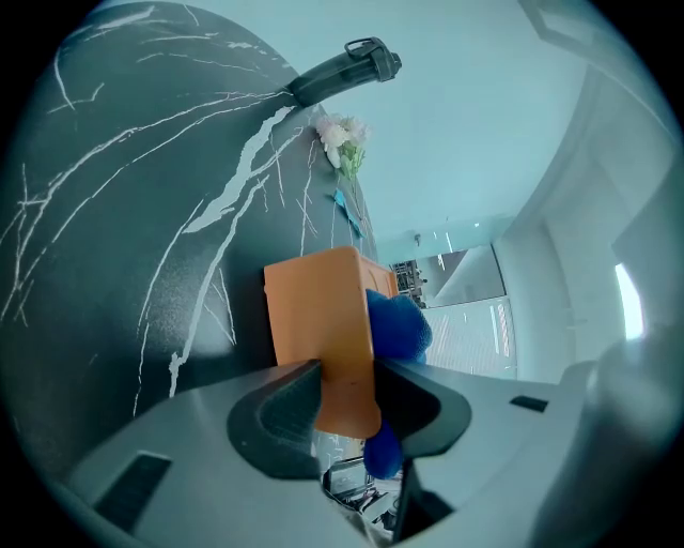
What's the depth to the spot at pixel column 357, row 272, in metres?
0.102 metres
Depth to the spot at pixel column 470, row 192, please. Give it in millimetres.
1218 millimetres
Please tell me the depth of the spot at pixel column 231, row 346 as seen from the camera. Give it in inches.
3.5 inches
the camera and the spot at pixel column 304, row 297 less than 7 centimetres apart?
no
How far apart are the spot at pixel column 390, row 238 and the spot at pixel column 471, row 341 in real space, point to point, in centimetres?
199.4 centimetres
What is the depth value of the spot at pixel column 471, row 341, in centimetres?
197.0 centimetres
